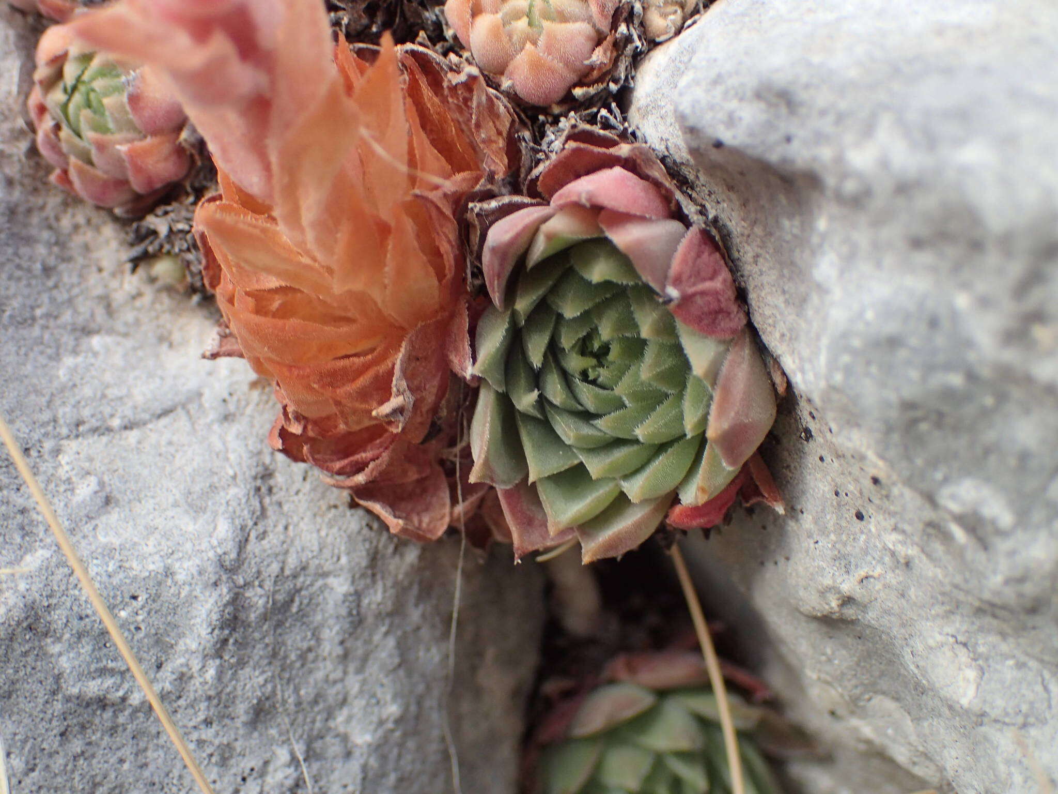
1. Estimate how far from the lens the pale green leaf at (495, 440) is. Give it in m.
0.114m.
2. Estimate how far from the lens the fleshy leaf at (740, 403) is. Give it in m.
0.105m.
